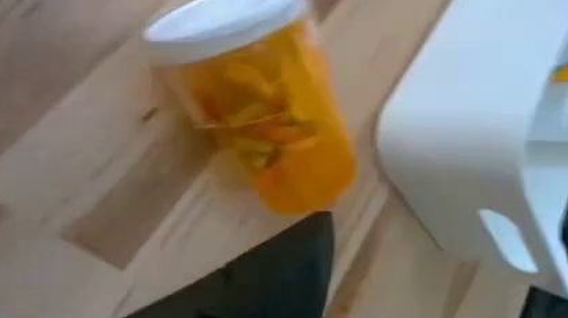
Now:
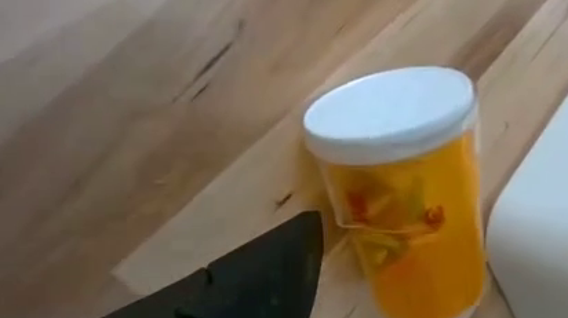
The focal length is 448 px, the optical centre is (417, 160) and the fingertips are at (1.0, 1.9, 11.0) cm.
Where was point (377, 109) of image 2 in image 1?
[214, 11]
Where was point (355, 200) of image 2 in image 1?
[204, 99]
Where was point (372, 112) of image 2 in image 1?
[210, 14]
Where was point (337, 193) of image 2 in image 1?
[185, 94]
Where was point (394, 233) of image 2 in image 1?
[265, 138]
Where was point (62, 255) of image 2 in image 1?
out of view
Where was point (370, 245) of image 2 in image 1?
[246, 153]
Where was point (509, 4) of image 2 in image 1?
out of view
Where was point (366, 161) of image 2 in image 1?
[202, 56]
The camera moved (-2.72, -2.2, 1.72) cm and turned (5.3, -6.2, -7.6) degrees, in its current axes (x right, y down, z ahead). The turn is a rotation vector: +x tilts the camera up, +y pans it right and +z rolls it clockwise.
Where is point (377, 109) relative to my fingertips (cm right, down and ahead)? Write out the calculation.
In image 1: (214, 11)
Lens distortion: small
Without the rotation = (214, 11) rotated by (-5.3, 6.2, 7.6) degrees = (292, 40)
Disparity in x = 292 - 377 = -85 px
Pixels from centre = 292 - 417 = -125 px
Depth = (focal length * move right - pixels from centre * move ahead) / disparity = (448 * (-2.72) - (-125) * 1.72) / (-85) = (-1218.56 - (-215)) / (-85) = -1003.56 / (-85) = 11.8 cm
Right of the camera = (x - centre x) * depth / focal length = (377 - 417) * 11.8 / 448 = -1.1 cm
Down from the camera = (y - centre y) * depth / focal length = (109 - 160) * 11.8 / 448 = -1.3 cm
Offset = (right, down, depth) - fingertips = (-1.1, -1.3, 11.8) - (1.0, 1.9, 11.0) = (-2.1, -3.2, 0.8) cm
Is that point where the fingertips would close? no
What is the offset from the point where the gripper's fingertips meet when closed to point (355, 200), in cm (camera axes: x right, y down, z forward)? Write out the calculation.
In image 1: (204, 99)
Lens distortion: small
Without the rotation = (204, 99) rotated by (-5.3, 6.2, 7.6) degrees = (269, 119)
Disparity in x = 269 - 355 = -86 px
Pixels from centre = 269 - 417 = -148 px
Depth = (focal length * move right - pixels from centre * move ahead) / disparity = (448 * (-2.72) - (-148) * 1.72) / (-86) = (-1218.56 - (-254.56)) / (-86) = -964 / (-86) = 11.2 cm
Right of the camera = (x - centre x) * depth / focal length = (355 - 417) * 11.2 / 448 = -1.6 cm
Down from the camera = (y - centre y) * depth / focal length = (200 - 160) * 11.2 / 448 = 1.0 cm
Offset = (right, down, depth) - fingertips = (-1.6, 1.0, 11.2) - (1.0, 1.9, 11.0) = (-2.6, -0.9, 0.2) cm
Is that point where the fingertips would close? maybe
